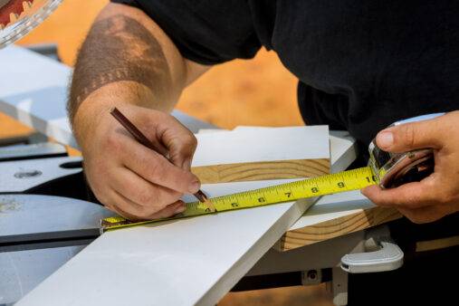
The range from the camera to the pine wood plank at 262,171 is 107.9 cm.
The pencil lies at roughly 99.0 cm from the camera.
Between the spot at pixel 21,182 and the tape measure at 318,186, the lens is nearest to the tape measure at 318,186.
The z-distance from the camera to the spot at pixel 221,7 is 127.2 cm.
